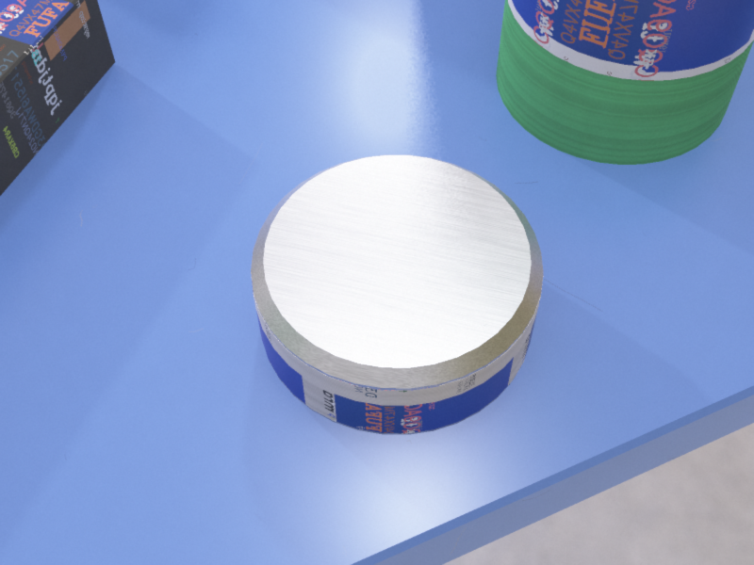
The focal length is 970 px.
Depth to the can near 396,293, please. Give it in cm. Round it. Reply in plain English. Around 27 cm.
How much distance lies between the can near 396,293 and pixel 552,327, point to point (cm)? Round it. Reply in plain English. Around 6 cm, point to point.
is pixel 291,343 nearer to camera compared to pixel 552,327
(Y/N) Y
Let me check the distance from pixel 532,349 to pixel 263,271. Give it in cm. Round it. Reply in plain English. Estimated: 9 cm.
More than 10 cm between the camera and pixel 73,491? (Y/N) Y
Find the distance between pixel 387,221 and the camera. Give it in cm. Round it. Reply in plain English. The depth is 29 cm.
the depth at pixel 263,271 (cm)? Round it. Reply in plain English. Its depth is about 28 cm.
